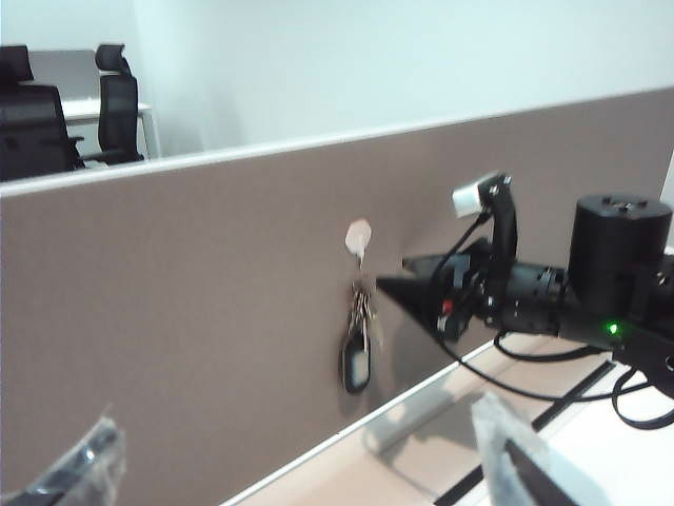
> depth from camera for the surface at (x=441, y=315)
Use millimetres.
About 380 mm.
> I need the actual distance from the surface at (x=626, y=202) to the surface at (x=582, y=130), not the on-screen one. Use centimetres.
Somewhere around 37.7 cm.
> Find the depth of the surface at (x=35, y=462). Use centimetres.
32.1 cm from the camera.
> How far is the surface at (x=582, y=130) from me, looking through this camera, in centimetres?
66.2 cm, roughly.
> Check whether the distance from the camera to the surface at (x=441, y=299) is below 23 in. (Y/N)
Y
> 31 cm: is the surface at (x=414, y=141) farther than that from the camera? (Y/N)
Y
